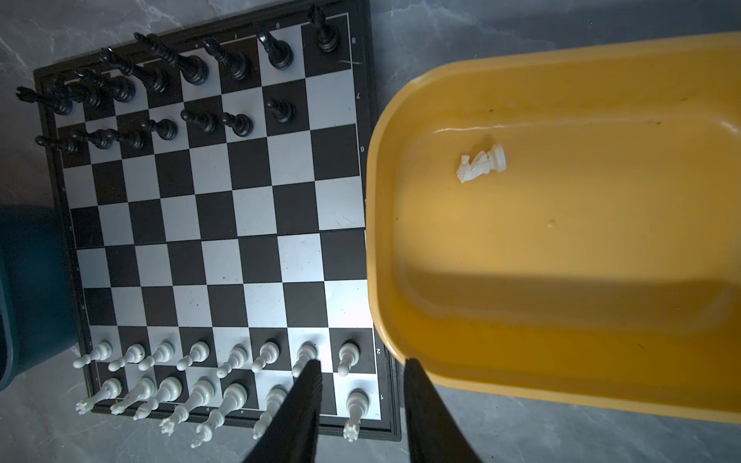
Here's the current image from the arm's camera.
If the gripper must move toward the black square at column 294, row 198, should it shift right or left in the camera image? Left
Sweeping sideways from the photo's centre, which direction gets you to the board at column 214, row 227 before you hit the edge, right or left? Left
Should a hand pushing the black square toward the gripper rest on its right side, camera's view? No
